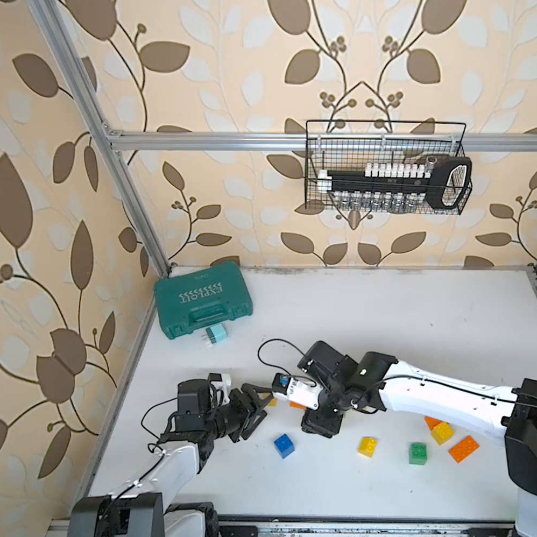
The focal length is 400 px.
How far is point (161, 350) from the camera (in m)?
1.05
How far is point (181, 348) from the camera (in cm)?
106.0
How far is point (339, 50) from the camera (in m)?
0.80
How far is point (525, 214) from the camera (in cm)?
110.7
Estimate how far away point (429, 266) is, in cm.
125.0
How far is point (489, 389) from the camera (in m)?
0.51
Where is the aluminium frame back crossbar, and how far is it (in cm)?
(289, 142), 91.9 cm
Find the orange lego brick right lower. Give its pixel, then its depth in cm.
(466, 447), 87.3 cm
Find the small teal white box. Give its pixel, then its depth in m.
(217, 334), 1.050 m
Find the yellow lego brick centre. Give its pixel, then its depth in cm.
(367, 446), 85.9 cm
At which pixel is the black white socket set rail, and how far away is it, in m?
(447, 183), 0.849 m
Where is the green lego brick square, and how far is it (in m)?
(418, 453), 0.839 m
